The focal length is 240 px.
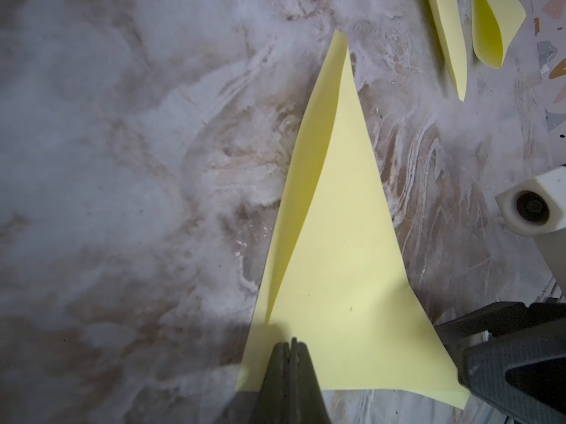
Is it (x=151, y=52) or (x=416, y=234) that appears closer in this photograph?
(x=151, y=52)

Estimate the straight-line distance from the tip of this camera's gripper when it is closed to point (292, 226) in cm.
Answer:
4.7

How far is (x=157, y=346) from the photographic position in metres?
0.072

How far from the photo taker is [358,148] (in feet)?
0.388

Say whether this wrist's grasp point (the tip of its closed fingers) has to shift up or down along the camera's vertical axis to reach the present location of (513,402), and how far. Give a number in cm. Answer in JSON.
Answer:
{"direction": "down", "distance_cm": 2.1}

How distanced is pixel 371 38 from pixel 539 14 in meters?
0.545

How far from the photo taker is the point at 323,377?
102mm

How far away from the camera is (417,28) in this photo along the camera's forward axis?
0.543 feet

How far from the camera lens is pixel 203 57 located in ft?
0.282

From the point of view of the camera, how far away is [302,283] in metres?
0.099

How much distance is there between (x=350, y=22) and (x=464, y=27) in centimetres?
16.6

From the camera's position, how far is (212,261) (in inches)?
3.25

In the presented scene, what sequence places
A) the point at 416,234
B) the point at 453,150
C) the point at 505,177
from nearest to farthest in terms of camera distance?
the point at 416,234 < the point at 453,150 < the point at 505,177

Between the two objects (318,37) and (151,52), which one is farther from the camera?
(318,37)

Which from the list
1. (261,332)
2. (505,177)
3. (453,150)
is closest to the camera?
(261,332)

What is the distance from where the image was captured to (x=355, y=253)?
0.368 feet

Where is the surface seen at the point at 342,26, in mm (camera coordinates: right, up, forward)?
(32, 91, 125)

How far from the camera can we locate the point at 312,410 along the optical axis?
61 millimetres

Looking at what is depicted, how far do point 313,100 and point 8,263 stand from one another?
0.112 metres

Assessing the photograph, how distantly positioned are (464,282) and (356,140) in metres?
0.148

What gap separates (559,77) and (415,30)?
0.496m

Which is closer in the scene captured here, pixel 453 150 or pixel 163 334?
pixel 163 334

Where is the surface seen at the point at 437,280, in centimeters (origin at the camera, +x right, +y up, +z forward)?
(10.6, -4.4, 15.8)

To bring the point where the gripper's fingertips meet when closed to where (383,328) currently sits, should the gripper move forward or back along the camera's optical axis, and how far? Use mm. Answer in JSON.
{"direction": "forward", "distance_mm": 24}

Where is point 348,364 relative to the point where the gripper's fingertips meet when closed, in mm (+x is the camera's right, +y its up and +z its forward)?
(27, -14, 14)

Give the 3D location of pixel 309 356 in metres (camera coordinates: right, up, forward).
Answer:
(0.009, -0.047, 0.081)
